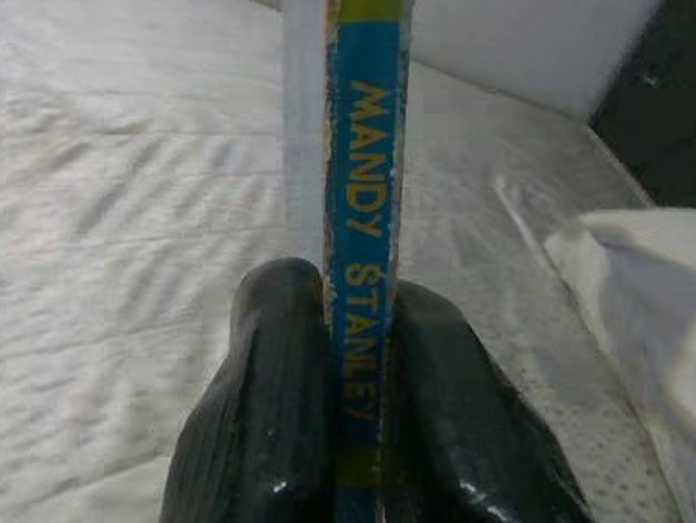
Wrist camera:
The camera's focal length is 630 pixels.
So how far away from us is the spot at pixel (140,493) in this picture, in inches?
13.3 in.
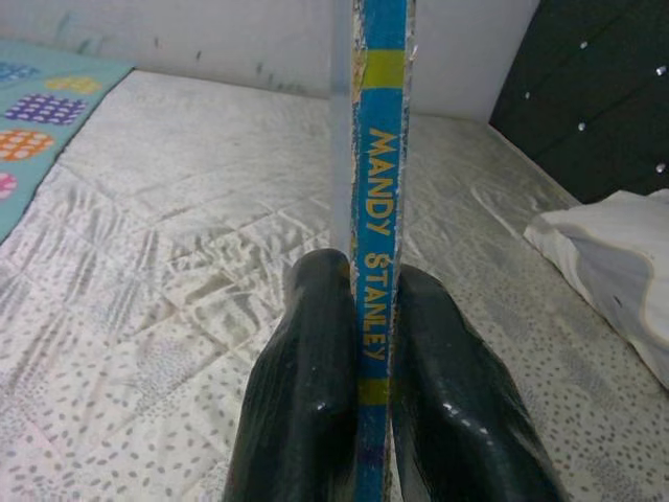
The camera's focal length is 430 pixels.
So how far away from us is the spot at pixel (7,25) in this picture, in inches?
44.7 in.
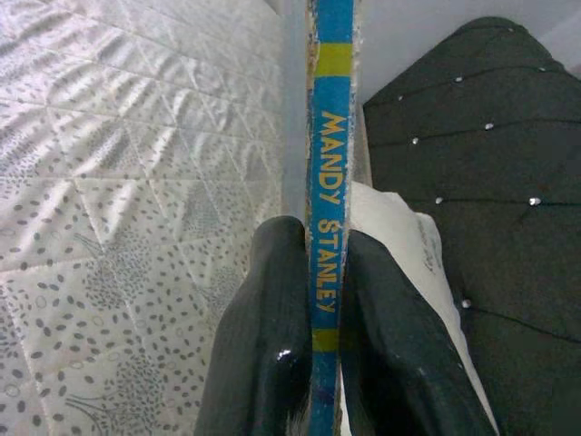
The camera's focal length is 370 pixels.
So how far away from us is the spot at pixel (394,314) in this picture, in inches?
2.5 in.
